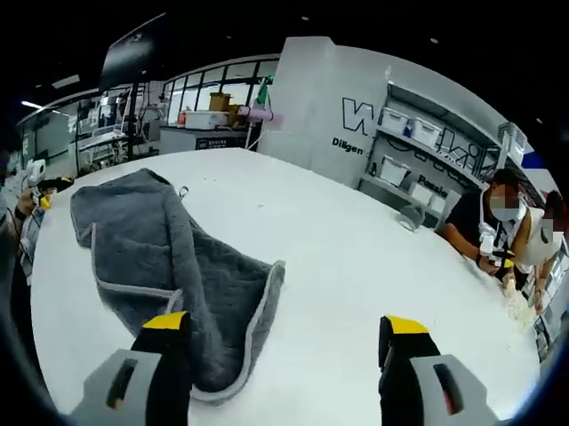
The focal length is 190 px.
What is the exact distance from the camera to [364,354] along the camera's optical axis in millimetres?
192

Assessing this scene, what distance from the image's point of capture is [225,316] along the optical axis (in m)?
0.194

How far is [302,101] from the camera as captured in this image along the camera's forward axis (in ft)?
7.613

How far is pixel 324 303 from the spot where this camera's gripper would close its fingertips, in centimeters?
15.6

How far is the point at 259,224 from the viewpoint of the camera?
0.410 meters

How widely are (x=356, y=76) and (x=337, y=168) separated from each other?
1460 mm

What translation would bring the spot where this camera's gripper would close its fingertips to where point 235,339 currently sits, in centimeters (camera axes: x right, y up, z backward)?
(-6.7, -6.7, -4.5)

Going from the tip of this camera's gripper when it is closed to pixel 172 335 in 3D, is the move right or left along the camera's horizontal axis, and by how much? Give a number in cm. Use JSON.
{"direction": "left", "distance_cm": 6.8}

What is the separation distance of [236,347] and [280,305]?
0.307 ft

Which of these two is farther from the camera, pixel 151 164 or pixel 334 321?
pixel 151 164

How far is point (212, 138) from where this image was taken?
216.1cm

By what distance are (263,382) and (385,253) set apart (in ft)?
1.332

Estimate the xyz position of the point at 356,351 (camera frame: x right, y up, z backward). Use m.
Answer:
(0.092, -0.165, -0.196)

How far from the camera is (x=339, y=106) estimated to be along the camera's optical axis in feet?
6.984

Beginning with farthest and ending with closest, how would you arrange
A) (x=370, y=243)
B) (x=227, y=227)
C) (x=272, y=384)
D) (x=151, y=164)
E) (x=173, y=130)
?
(x=173, y=130), (x=151, y=164), (x=370, y=243), (x=227, y=227), (x=272, y=384)

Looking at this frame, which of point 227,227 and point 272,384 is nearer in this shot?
point 272,384

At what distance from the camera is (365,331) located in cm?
22.7

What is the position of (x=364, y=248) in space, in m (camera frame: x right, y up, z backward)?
(0.187, -0.052, -0.423)

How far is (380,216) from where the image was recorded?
0.648 meters

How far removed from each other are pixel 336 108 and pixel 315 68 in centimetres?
77.5

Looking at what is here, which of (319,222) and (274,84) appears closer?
(319,222)

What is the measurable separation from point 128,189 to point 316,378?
0.589 metres

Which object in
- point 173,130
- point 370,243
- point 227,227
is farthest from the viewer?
point 173,130

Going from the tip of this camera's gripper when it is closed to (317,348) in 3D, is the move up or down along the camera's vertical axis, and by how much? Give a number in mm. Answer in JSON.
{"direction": "down", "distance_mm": 96}

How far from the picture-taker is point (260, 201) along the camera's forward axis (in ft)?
1.670

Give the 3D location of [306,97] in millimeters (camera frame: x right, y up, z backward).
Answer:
(293, 1938, -2270)

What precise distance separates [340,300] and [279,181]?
1.757 ft
